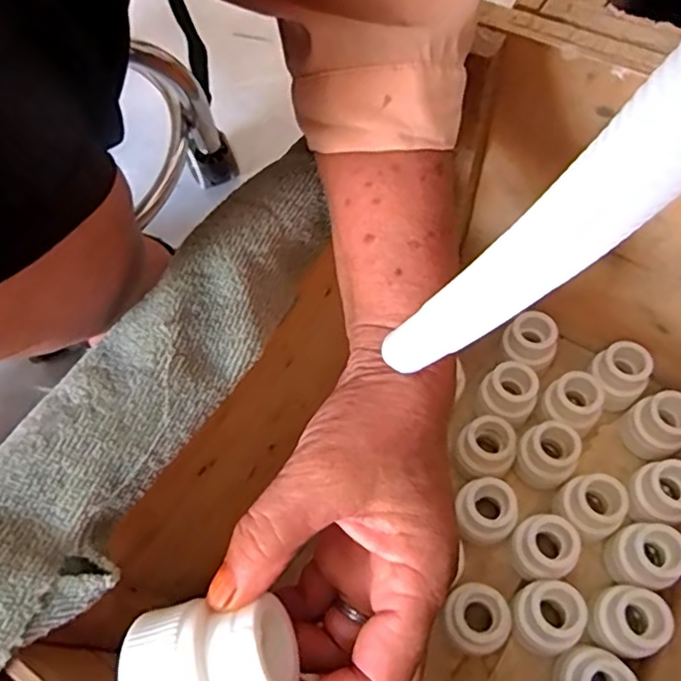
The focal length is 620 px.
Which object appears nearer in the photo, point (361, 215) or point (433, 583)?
point (433, 583)

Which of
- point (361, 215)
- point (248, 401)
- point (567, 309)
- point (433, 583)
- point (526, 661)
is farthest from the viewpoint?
point (567, 309)

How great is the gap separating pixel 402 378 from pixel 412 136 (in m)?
0.09

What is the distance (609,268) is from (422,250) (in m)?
0.28

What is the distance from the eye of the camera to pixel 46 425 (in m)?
0.22

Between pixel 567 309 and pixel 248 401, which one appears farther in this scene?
pixel 567 309

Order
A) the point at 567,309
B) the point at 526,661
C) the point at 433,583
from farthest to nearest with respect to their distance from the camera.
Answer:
the point at 567,309 > the point at 526,661 > the point at 433,583

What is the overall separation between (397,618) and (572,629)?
9.64 inches

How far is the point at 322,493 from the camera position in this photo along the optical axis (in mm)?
196

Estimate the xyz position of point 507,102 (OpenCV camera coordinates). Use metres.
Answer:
(0.102, -0.144, 0.378)

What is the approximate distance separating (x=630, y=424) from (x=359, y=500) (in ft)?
1.15

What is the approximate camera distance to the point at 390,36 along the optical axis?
0.23 meters

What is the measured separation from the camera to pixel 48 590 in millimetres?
203

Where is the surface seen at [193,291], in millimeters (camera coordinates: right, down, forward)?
(-60, -20, 253)

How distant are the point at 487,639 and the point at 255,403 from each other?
207 mm

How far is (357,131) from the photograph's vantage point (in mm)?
237

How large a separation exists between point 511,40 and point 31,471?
0.32 metres

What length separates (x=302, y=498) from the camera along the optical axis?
7.71 inches

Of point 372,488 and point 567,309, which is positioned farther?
point 567,309

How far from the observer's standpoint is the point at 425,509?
0.662 feet

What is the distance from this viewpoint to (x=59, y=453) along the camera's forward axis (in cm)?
21.4

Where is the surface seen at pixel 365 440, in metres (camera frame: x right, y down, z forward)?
(0.008, 0.033, 0.202)

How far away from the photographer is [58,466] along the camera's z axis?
8.40 inches
